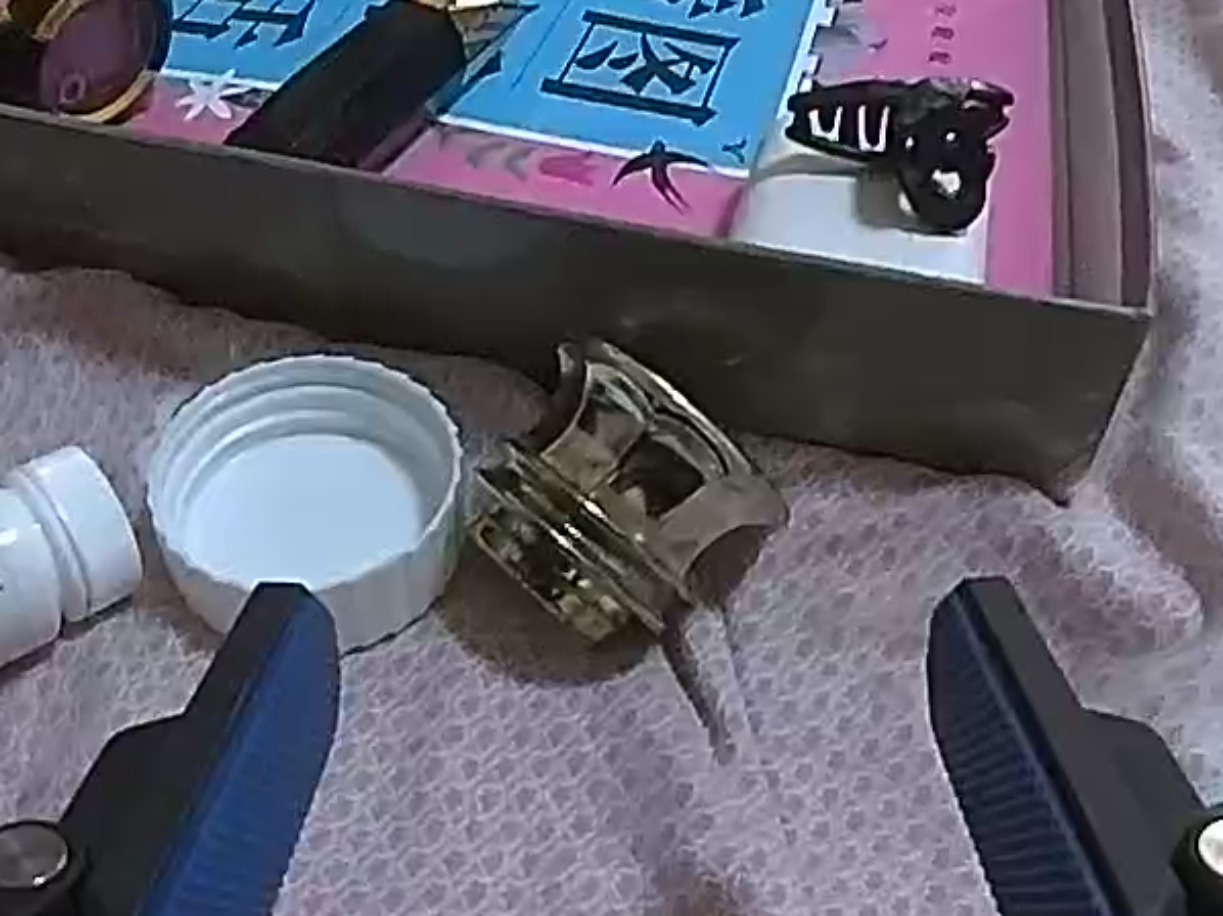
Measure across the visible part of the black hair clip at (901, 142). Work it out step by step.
Real size ≈ 3.7 cm
Endpoints: (785, 111), (992, 167)
Size in the image = sqrt((992 - 785)^2 + (167 - 111)^2) = 214 px
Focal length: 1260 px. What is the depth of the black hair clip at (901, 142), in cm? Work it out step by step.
Distance = focal length * real size / size in the image = 1260 * 3.7 / 214 = 21.8 cm
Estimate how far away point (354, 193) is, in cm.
19.5
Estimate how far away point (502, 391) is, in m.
0.210
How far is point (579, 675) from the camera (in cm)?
17.7
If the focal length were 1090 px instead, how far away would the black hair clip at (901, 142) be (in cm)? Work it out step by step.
Distance = focal length * real size / size in the image = 1090 * 3.7 / 214 = 18.8 cm
